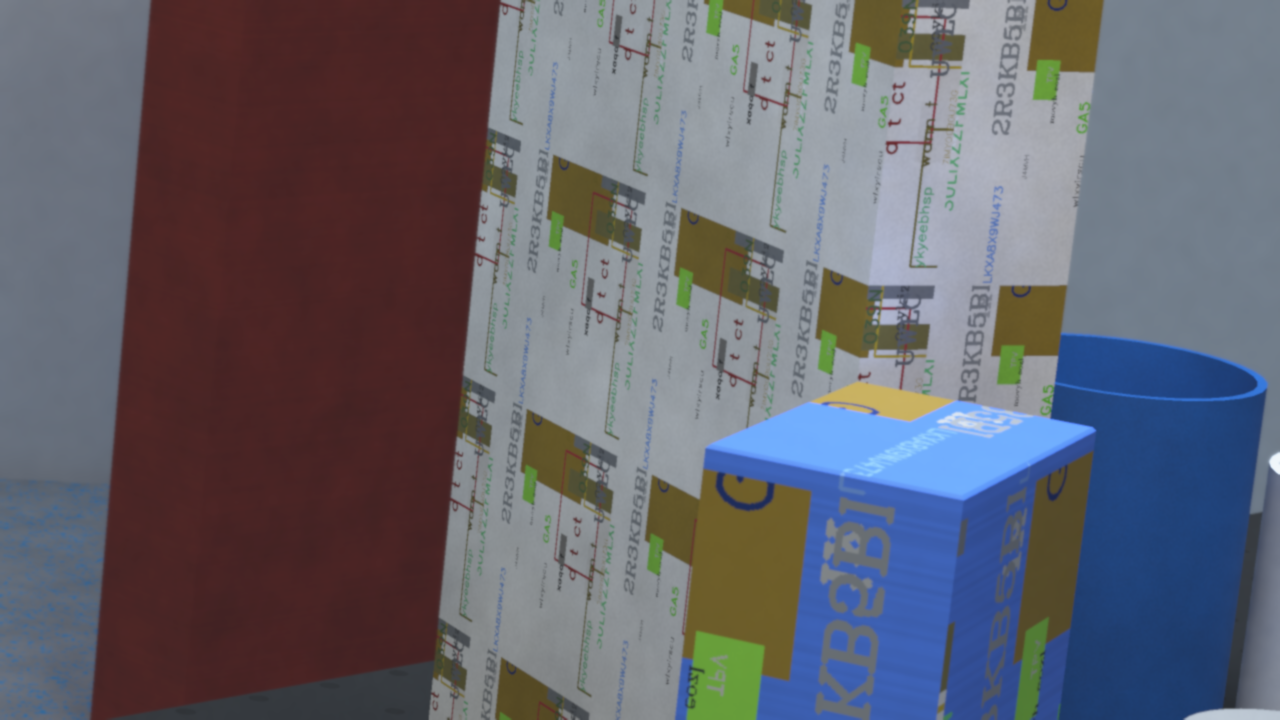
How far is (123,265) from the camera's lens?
449.5 centimetres

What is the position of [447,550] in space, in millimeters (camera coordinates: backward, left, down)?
(-1255, 54, 54)

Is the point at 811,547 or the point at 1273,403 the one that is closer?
the point at 811,547

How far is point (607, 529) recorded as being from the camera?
1.174m

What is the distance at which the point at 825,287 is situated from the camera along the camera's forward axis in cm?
107.8

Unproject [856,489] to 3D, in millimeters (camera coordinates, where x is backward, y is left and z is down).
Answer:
(-962, -47, 28)

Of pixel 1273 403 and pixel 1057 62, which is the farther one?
pixel 1273 403

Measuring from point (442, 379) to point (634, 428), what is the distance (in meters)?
2.584

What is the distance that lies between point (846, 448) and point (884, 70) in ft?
0.368

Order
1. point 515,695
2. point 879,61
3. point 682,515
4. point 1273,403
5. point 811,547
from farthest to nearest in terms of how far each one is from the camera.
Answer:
point 1273,403 → point 515,695 → point 682,515 → point 879,61 → point 811,547

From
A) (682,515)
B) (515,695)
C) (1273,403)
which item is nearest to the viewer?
(682,515)

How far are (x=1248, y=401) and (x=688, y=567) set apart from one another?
276 millimetres

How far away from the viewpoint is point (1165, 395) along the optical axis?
1.413 metres

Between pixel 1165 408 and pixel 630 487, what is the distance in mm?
233

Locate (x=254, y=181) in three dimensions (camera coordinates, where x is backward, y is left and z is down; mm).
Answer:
(-3533, 306, -142)

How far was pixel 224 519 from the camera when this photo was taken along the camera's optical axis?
141.37 inches

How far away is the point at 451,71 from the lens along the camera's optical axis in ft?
12.029

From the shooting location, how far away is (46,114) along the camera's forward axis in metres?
4.446

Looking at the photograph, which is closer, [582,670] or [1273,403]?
[582,670]

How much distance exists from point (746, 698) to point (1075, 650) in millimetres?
382

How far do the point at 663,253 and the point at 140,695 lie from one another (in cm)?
254.5

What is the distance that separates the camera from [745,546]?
0.975 meters

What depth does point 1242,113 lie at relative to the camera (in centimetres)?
468.6
